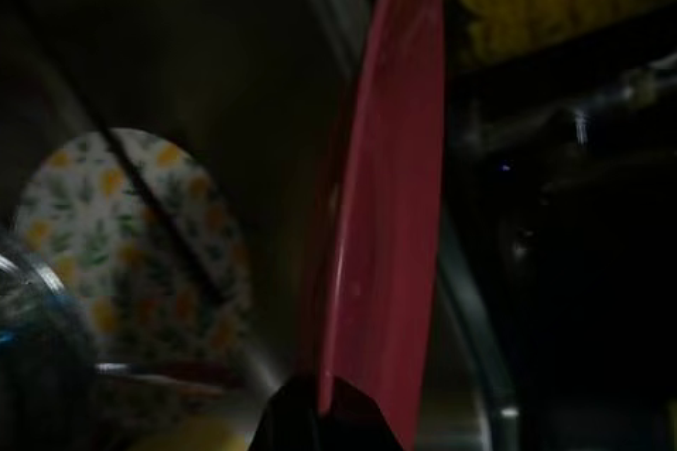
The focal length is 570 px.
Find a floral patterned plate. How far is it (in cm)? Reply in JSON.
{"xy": [84, 218], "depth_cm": 33.2}
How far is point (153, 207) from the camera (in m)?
0.371
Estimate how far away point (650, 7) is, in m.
0.287
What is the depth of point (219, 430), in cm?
46.8
